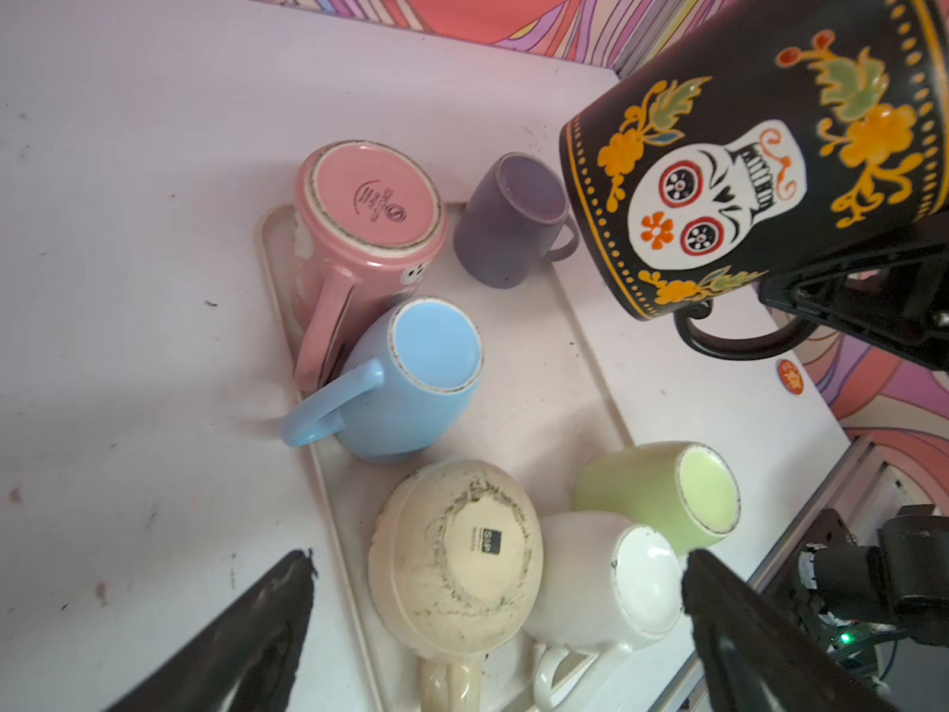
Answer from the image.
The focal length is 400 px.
Q: Would pushing the white mug seen at (607,606) away from the pink mug seen at (370,235) send it rightward in this image? Answer in JSON.
A: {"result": "yes"}
Q: Compared with the pink mug seen at (370,235), which side edge of the frame is the black mug seen at (777,142) closer to, right or left? Answer in JSON.
A: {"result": "right"}
Q: If you average the pixel positions of the blue mug seen at (401,391) and the black mug seen at (777,142), is the result to the left or right of the blue mug seen at (401,391)? Answer in JSON.
A: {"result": "right"}
Q: Reading across the image the way English is read, which one comes later, the white mug seen at (607,606) or the blue mug seen at (401,391)? Answer in JSON.
A: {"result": "the white mug"}
Q: Of the statements the white mug seen at (607,606) is nearer or the black mug seen at (777,142) is nearer, regarding closeness to the lens, which one holds? Answer in JSON.
A: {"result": "the black mug is nearer"}
